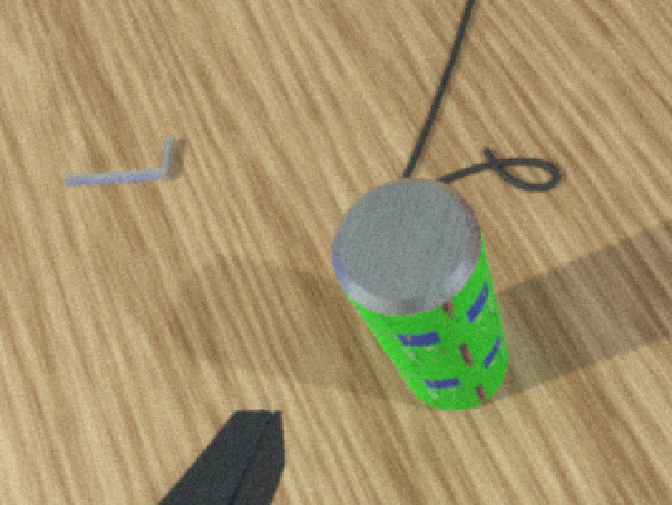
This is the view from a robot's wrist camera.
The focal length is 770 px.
Looking down the gripper's axis, the fingertips are behind the spot at pixel (269, 196) by 305 mm.
Measured sideways from the fingers, the position of the hex key is 188 mm to the left.
The sideways correction needed to align the end effector with the can is 13 mm to the left.
The vertical component of the hex key's offset from the gripper axis, in the wrist image, is 8 mm up.
The forward offset of the spot at pixel (563, 73) from the gripper's fingertips along the tool axis is 323 mm.
